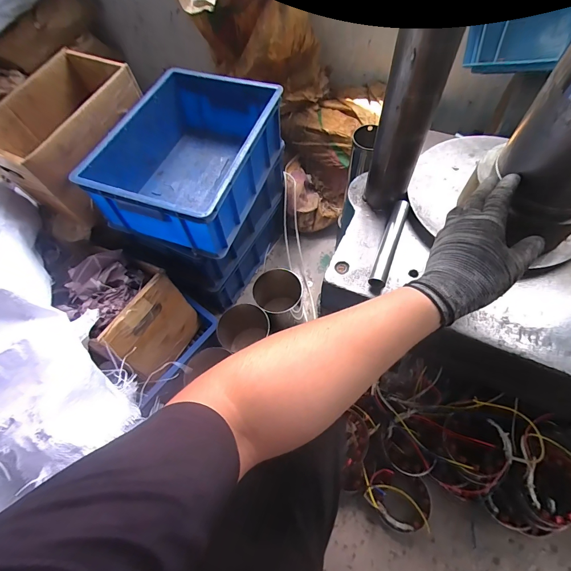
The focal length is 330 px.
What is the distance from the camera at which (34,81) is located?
74.5 cm

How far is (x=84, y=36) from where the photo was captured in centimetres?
115.8

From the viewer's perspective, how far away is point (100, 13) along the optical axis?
119.0 centimetres

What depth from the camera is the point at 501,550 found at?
664 mm

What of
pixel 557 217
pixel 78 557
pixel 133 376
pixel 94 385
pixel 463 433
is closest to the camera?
pixel 78 557

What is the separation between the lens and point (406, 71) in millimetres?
354

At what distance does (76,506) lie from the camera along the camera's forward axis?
0.181 metres

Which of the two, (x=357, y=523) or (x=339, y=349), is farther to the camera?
(x=357, y=523)

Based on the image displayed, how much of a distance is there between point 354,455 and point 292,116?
91.0 cm

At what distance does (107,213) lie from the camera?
0.704 metres

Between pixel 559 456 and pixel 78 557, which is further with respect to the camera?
pixel 559 456

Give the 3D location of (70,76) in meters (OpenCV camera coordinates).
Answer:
(-0.525, -0.513, 0.798)

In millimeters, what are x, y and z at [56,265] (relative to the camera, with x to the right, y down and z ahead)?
(-558, -49, 793)

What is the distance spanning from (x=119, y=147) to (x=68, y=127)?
9.5 centimetres

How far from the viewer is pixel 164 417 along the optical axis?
26.9 centimetres

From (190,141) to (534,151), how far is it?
0.790m

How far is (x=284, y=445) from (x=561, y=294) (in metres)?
0.423

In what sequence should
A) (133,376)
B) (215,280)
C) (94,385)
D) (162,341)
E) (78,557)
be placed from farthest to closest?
(215,280)
(162,341)
(133,376)
(94,385)
(78,557)

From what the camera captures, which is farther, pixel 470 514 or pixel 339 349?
pixel 470 514

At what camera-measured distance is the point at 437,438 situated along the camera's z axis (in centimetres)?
65.0

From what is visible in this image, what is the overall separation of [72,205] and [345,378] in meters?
0.725

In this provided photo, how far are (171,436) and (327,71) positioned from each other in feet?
3.430

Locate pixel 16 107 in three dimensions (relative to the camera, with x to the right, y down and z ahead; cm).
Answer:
(-59.5, -39.4, 72.2)
